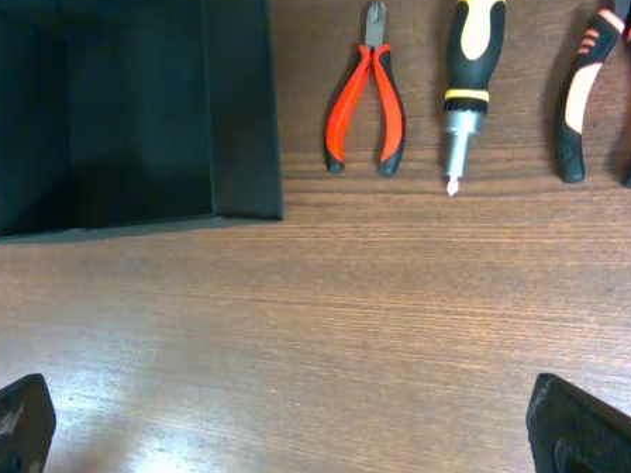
Query: Does the left half of the photo contain less or more of the yellow-and-black handle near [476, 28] than the right half?
Result: less
Query: A puck slides from the yellow-and-black handle horizontally toward the right border of the image. Will it go over the image's central vertical line?
Result: no
